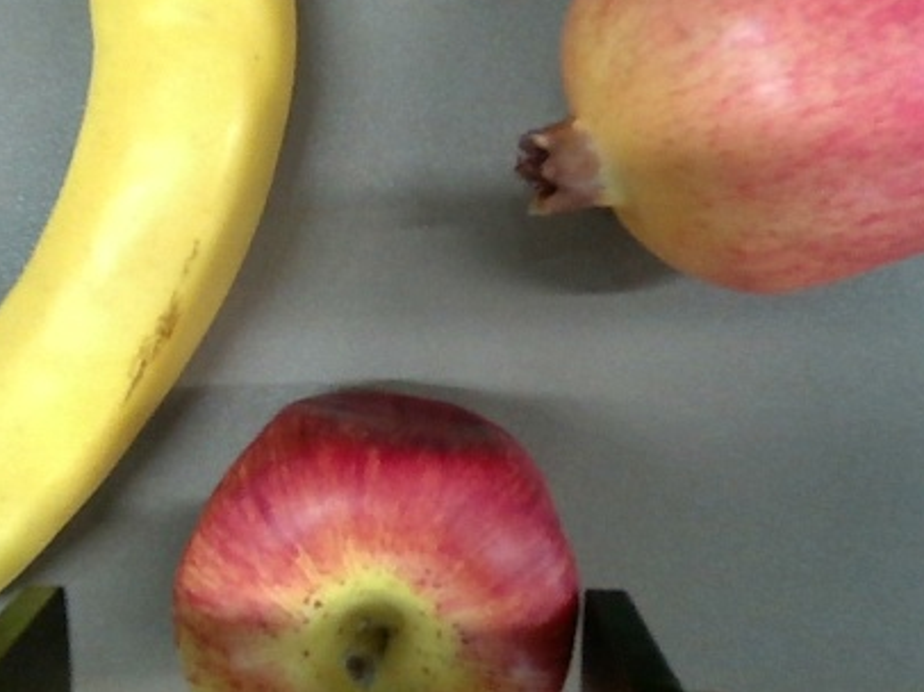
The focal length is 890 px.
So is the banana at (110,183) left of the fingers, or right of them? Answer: From what I can see, left.
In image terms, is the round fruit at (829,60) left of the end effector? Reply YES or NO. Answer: NO
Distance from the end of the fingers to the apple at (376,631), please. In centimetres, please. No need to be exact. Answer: The apple at (376,631) is 3 centimetres away.
